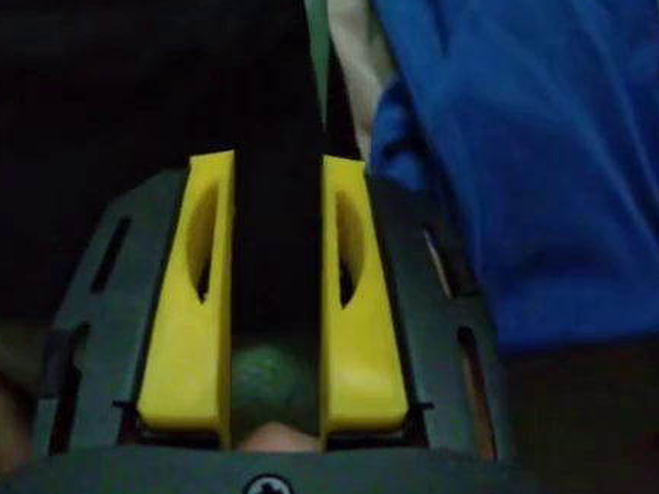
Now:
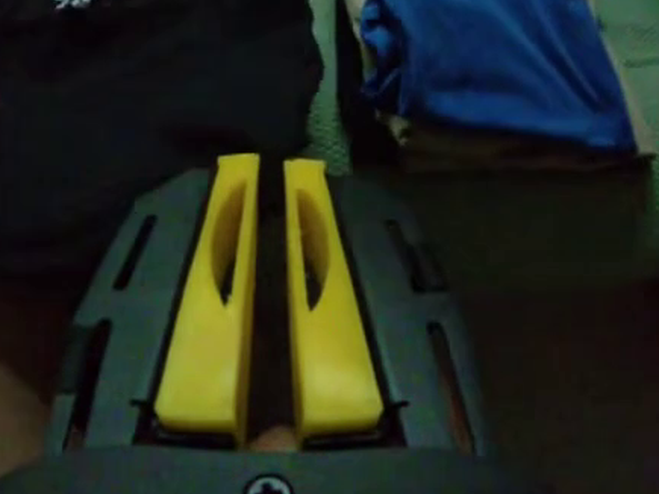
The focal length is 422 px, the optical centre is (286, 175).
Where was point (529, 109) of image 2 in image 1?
[608, 292]
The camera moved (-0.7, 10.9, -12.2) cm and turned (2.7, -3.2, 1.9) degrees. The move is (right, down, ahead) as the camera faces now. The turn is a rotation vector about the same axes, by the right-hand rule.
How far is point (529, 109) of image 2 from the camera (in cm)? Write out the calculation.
Match in image 1: (608, 292)
Lens distortion: too large to triangulate
Depth by eye ~ 28.1 cm
